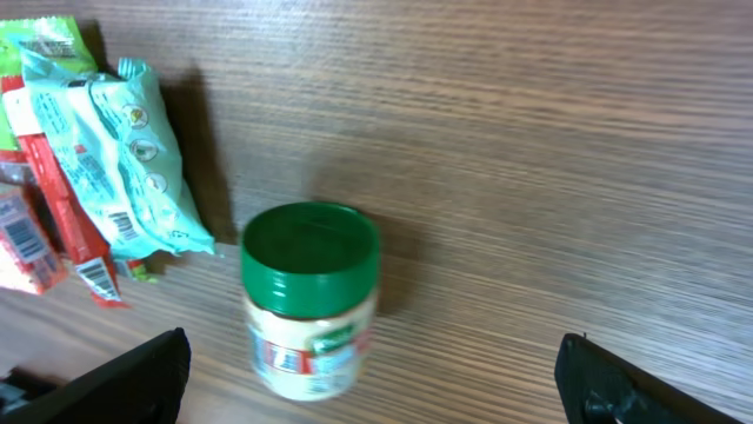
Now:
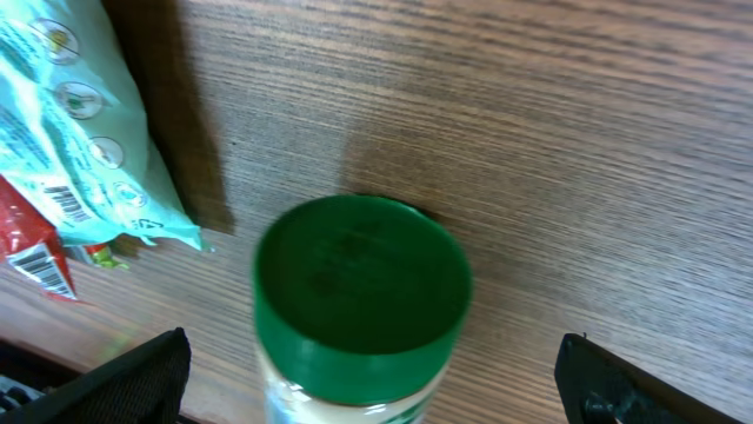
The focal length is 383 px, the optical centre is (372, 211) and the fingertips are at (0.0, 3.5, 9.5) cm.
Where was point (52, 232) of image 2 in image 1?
[107, 249]
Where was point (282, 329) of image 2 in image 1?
[256, 264]
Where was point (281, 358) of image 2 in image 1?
[256, 290]
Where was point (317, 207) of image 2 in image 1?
[288, 207]
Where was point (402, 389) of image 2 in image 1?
[339, 305]
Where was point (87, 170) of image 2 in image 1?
[142, 196]
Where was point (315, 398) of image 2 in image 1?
[280, 316]
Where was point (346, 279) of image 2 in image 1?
[298, 246]
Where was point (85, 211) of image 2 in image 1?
[135, 229]
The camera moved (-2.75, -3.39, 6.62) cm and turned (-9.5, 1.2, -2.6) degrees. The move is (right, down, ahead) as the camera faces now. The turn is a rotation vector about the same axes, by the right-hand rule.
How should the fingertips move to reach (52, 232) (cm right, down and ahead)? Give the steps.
Match in image 1: (107, 249)
Lens distortion: small
With the camera's turn undone = (107, 249) rotated by (9.5, -1.2, 2.6) degrees = (95, 173)
Parallax in y = 173 - 232 = -59 px
Pixels from centre = 173 - 211 = -38 px
Depth = (focal length * move down - pixels from centre * move ahead) / parallax = (383 * (-3.39) - (-38) * 6.62) / (-59) = (-1298.37 - (-251.56)) / (-59) = -1046.81 / (-59) = 17.7 cm
Right of the camera: about -15.0 cm
Down from the camera: about 1.0 cm
From the fingertips = (right, down, depth) - fingertips = (-15.0, 1.0, 17.7) - (0.0, 3.5, 9.5) = (-15.0, -2.5, 8.2) cm
Would closing now pinch that exact spot? no
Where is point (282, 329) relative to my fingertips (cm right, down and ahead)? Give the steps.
Match in image 1: (256, 264)
Lens distortion: small
With the camera's turn undone = (256, 264) rotated by (9.5, -1.2, 2.6) degrees = (247, 195)
Parallax in y = 195 - 329 = -134 px
Pixels from centre = 195 - 211 = -16 px
Depth = (focal length * move down - pixels from centre * move ahead) / parallax = (383 * (-3.39) - (-16) * 6.62) / (-134) = (-1298.37 - (-105.92)) / (-134) = -1192.45 / (-134) = 8.9 cm
Right of the camera = (x - centre x) * depth / focal length = (282 - 372) * 8.9 / 383 = -2.1 cm
Down from the camera = (y - centre y) * depth / focal length = (329 - 211) * 8.9 / 383 = 2.7 cm
From the fingertips = (right, down, depth) - fingertips = (-2.1, 2.7, 8.9) - (0.0, 3.5, 9.5) = (-2.1, -0.8, -0.6) cm
Would closing now pinch that exact spot? maybe
